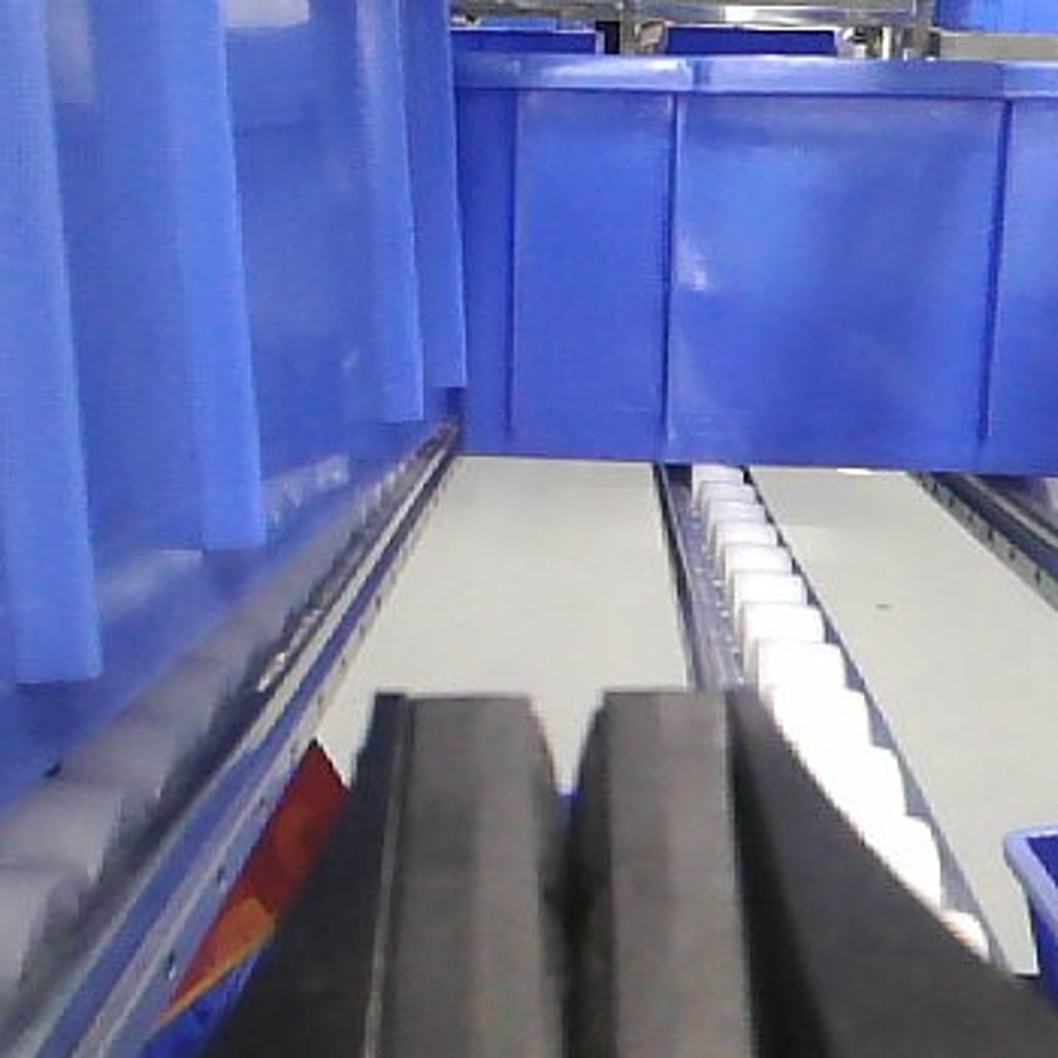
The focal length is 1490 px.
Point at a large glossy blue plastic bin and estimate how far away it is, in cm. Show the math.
Location: (760, 261)
Edge pixels: (854, 462), (864, 63)
Size in the image = √((864 − 854)² + (462 − 63)²) = 399 px
Real size ≈ 16.4 cm
Distance = focal length × real size / size in the image = 1490 × 16.4 / 399 = 61.2 cm
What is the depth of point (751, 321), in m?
0.63
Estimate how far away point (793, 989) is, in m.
0.08
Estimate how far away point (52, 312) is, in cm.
19.6
